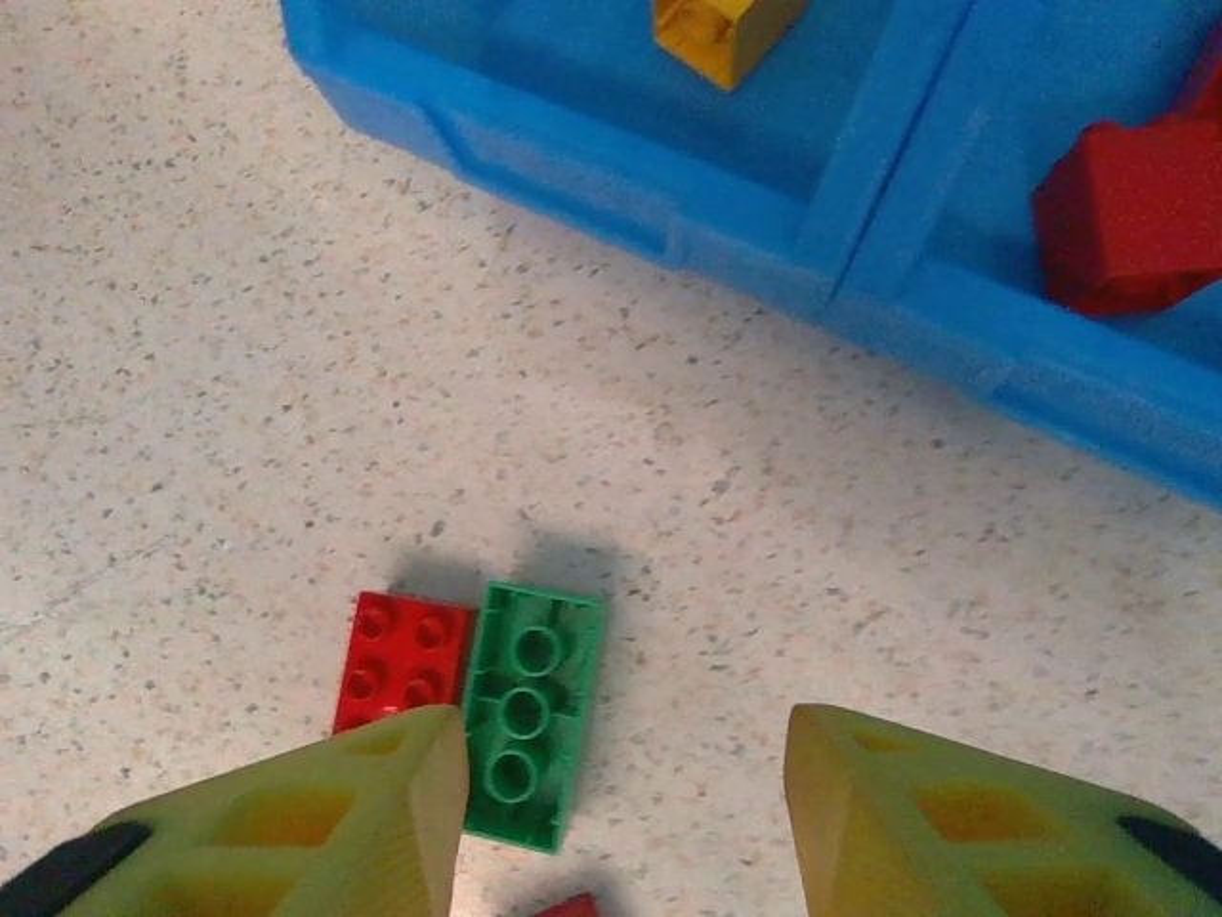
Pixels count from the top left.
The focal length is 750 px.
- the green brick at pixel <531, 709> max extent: 0.064 m
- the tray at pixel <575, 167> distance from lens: 0.183 m
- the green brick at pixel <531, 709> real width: 0.032 m
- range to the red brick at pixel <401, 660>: 0.202 m
